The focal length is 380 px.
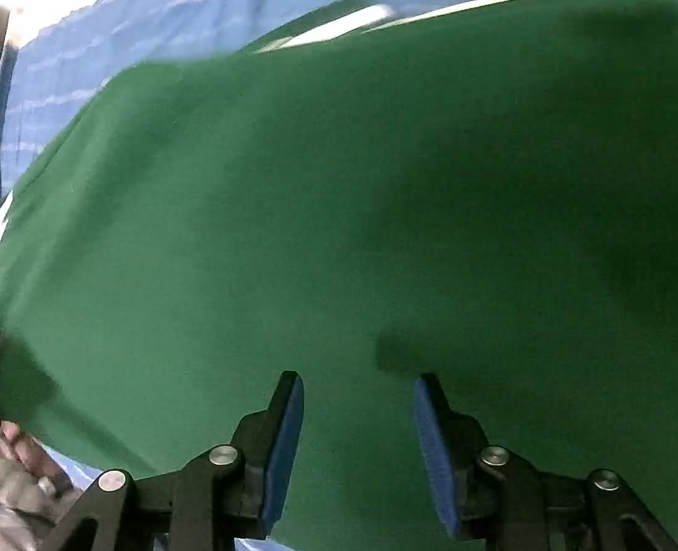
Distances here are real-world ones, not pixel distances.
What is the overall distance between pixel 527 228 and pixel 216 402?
0.148m

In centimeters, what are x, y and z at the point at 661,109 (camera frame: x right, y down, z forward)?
(12.0, -6.5, 9.3)

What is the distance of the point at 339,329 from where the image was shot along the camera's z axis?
0.145 m

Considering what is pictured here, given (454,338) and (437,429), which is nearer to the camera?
(437,429)

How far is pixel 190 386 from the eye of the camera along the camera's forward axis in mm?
167

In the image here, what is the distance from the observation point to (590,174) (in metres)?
0.108

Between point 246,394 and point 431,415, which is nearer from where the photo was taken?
point 431,415

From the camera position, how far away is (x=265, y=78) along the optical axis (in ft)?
0.503

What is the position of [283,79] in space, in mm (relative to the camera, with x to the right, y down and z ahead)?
(-25, -86, 150)

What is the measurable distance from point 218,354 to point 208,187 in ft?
0.250

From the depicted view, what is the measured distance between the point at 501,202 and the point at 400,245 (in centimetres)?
4.0

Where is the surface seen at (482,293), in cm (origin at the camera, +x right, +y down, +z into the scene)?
(5.0, 0.6, 12.6)

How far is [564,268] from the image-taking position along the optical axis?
114 millimetres

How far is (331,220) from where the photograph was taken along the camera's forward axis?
5.77 inches

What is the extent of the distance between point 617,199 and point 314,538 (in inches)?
7.22

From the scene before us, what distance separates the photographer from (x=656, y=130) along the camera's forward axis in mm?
95

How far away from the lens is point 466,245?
0.422 ft

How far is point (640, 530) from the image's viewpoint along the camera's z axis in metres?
0.044

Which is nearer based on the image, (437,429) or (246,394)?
(437,429)

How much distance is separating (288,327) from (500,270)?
8.5 centimetres

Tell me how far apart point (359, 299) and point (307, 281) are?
23 millimetres
